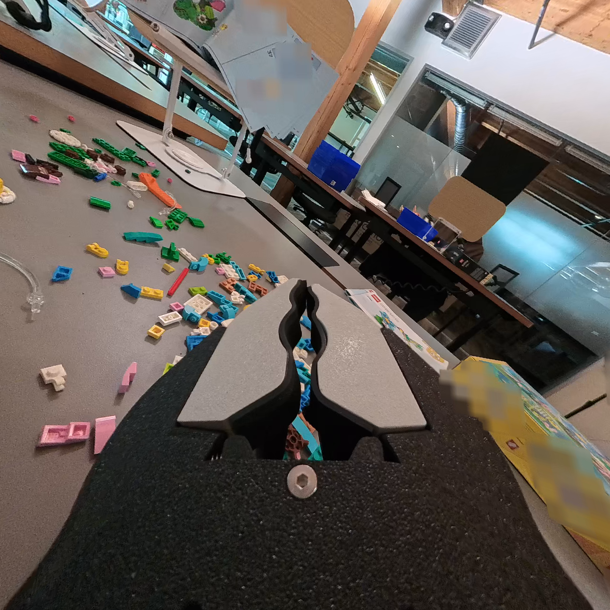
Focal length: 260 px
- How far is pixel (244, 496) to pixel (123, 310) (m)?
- Around 0.187 meters, point to point.
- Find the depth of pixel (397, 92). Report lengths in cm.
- 338.4 centimeters from the camera.
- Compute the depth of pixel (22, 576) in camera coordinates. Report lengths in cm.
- Somewhere near 8.7 centimeters.
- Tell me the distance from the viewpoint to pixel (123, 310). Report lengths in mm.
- Estimated at 186 millimeters.
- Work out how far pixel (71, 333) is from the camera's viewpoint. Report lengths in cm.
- Estimated at 15.5 centimeters.
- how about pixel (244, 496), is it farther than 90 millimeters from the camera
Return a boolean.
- false
